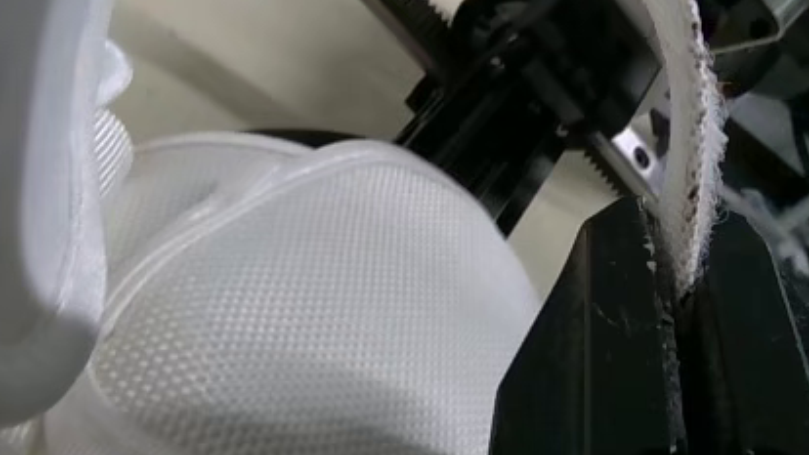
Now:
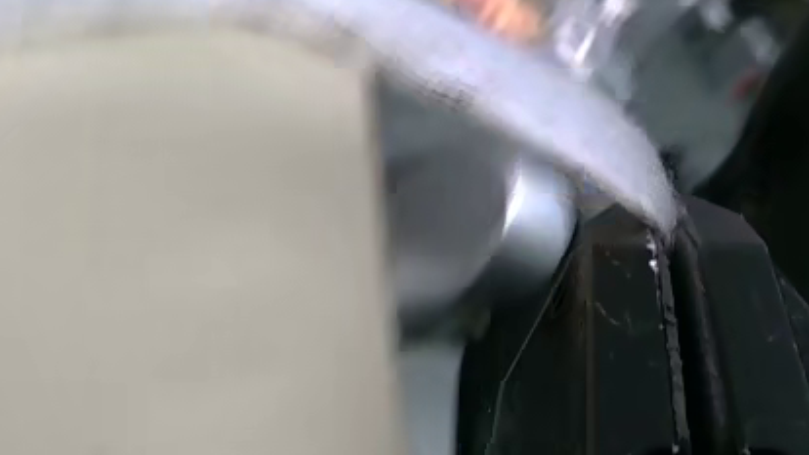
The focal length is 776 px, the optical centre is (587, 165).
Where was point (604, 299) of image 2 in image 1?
on the gripper
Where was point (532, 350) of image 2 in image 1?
on the gripper
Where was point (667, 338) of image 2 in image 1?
on the gripper
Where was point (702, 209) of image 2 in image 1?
on the gripper
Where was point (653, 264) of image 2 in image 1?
on the gripper
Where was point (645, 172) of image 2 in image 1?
moved
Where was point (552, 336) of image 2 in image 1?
on the gripper
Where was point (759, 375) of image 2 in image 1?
on the gripper
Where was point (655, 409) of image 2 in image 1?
on the gripper
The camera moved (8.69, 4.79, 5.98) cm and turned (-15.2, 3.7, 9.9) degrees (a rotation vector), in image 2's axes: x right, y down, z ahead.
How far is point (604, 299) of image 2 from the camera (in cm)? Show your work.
Same point in image 1: it moves with the camera, so can't triangulate
Depth ≈ 6.9 cm
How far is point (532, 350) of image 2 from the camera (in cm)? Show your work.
Same point in image 1: it moves with the camera, so can't triangulate
Depth ≈ 6.8 cm
